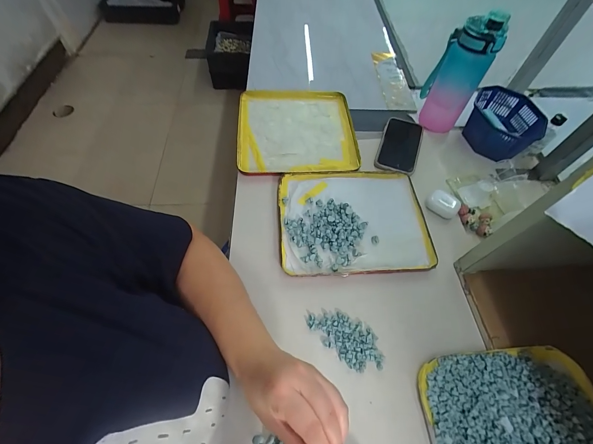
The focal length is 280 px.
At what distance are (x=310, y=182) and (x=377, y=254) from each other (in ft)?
0.594

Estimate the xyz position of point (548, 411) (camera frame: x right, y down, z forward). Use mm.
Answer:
(297, 224, 331)

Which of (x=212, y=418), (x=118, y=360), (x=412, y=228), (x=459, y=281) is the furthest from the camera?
(x=412, y=228)

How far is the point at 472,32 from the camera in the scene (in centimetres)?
50.2

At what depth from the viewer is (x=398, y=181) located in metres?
0.541

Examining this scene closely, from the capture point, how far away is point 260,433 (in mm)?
329

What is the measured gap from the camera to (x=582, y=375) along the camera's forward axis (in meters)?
0.349

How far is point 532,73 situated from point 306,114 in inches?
21.84

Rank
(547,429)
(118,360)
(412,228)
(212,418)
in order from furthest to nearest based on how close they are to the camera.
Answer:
1. (412,228)
2. (547,429)
3. (212,418)
4. (118,360)

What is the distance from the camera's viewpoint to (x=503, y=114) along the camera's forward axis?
64.8 centimetres

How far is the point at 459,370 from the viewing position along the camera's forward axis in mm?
358

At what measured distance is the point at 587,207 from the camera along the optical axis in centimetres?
23.1

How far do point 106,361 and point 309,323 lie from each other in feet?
0.820

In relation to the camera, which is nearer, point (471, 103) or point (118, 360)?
point (118, 360)

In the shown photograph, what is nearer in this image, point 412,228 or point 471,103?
point 412,228

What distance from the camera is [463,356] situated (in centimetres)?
36.6

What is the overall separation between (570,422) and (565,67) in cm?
79.0

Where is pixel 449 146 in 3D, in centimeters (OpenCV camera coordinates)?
(35.6, -17.5, 65.5)

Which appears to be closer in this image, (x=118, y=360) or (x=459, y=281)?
(x=118, y=360)

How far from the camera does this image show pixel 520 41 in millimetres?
667

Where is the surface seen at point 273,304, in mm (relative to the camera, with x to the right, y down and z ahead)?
(-33, 121, 411)

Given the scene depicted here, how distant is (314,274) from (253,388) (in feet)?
0.622

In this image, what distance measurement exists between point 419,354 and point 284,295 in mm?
200
